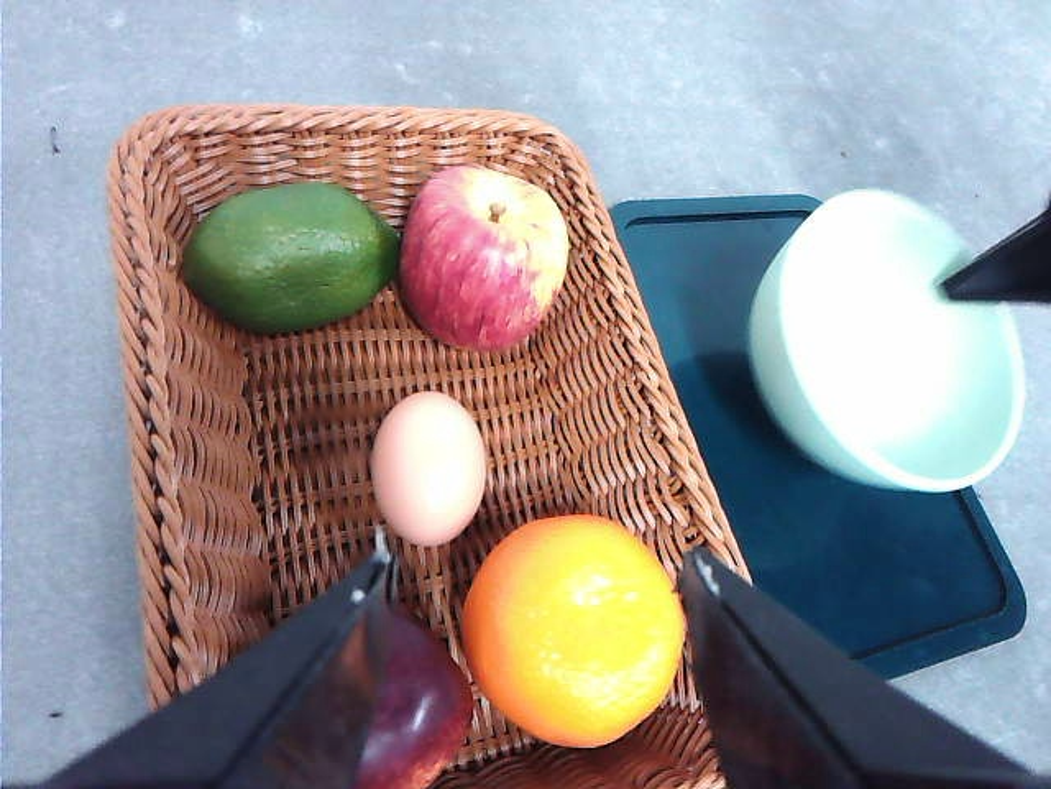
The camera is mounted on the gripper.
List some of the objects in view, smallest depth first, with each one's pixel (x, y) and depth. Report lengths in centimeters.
1. red apple: [424, 701], 22.7 cm
2. orange fruit: [572, 628], 24.5 cm
3. brown egg: [427, 459], 27.7 cm
4. green avocado: [296, 255], 28.7 cm
5. red apple: [485, 255], 29.2 cm
6. brown wicker basket: [250, 454], 29.9 cm
7. dark blue tray: [900, 582], 36.9 cm
8. light green bowl: [858, 352], 40.0 cm

